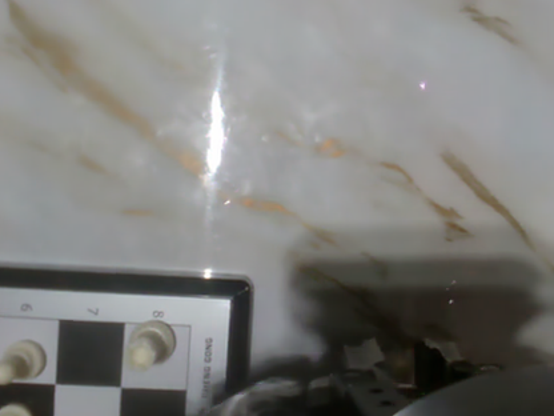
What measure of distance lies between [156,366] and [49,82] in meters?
0.11

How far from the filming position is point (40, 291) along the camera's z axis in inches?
8.30

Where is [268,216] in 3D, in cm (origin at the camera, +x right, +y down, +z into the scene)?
(-0.3, 0.3, 22.7)

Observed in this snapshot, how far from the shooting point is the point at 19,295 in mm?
211

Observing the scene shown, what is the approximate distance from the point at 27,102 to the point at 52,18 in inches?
1.26

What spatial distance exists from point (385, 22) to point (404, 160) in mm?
52

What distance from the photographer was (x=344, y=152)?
22.7 centimetres

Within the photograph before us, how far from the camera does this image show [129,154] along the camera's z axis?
0.23m

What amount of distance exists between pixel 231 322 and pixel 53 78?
0.362 feet

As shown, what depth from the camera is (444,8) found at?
8.96 inches

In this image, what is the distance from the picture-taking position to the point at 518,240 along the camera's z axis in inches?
8.96

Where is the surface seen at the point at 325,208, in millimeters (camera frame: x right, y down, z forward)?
(18, 0, 227)

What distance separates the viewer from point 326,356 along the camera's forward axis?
22.6cm

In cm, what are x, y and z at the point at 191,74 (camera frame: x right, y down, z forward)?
(-3.2, -5.0, 22.6)

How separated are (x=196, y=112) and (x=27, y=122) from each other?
62 mm

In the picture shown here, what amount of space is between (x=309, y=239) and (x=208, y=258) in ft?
0.13

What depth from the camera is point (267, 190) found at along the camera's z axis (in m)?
0.23

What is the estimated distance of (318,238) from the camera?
0.23 m
